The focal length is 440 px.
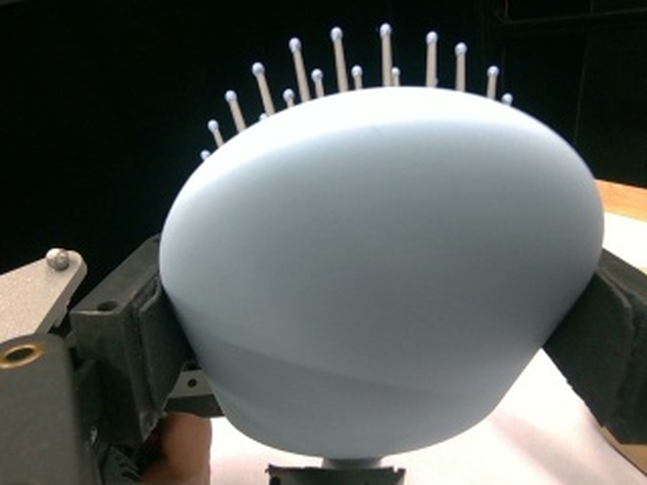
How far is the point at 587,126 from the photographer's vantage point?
1.241 meters

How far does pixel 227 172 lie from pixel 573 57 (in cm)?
138.1

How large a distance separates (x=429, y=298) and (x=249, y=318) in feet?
0.095

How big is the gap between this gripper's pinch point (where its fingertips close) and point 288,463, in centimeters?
18.7

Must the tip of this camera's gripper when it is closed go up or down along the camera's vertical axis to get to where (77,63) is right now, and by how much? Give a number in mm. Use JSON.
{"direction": "up", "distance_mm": 344}

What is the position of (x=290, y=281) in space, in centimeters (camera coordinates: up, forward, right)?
(-0.6, 6.7, -0.5)

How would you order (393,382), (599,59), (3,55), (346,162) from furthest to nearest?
(599,59) → (3,55) → (393,382) → (346,162)

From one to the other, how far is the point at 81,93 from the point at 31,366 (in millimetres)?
942

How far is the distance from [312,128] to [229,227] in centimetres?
1.9

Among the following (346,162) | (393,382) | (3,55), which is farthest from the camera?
(3,55)

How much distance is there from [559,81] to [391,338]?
139.9 cm

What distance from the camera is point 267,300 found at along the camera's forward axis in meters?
0.069

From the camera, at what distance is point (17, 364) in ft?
0.205

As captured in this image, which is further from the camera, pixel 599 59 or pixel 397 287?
pixel 599 59

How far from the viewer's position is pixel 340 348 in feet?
0.243

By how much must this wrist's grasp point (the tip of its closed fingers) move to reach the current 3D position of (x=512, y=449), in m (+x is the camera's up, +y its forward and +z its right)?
(-0.104, 0.120, 0.091)

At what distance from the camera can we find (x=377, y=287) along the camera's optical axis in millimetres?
67

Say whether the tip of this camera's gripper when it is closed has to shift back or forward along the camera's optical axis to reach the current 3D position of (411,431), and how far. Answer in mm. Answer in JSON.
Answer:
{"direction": "back", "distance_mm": 24}

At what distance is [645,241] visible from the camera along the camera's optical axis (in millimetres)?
360

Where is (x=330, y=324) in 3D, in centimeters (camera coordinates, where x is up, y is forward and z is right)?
(-1.3, 7.1, 0.1)

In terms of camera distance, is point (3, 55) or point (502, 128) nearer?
point (502, 128)

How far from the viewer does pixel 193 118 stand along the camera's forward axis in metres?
0.977

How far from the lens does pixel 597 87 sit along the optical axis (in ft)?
3.907

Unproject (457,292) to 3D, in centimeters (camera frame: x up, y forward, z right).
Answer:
(-0.8, 6.8, 2.1)

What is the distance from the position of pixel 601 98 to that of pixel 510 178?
1.430 metres

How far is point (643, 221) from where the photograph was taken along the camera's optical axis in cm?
40.8

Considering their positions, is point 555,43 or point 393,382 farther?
point 555,43
